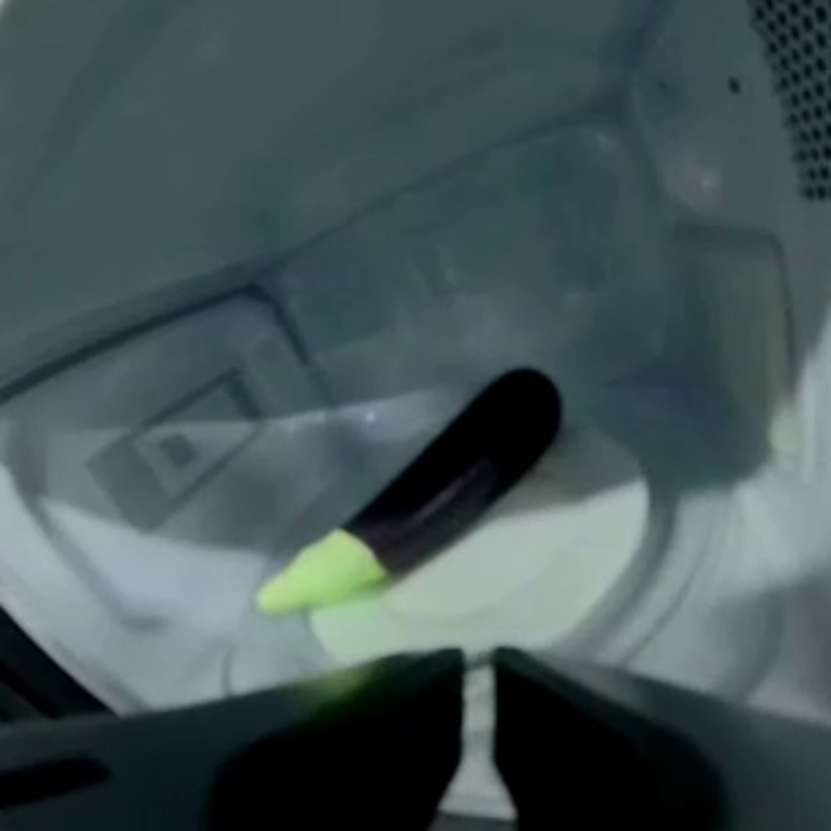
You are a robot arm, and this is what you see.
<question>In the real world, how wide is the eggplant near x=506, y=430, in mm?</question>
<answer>~35 millimeters</answer>
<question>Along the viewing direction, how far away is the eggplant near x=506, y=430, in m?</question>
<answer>~0.179 meters</answer>
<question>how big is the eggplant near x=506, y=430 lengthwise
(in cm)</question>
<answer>~14.4 centimeters</answer>
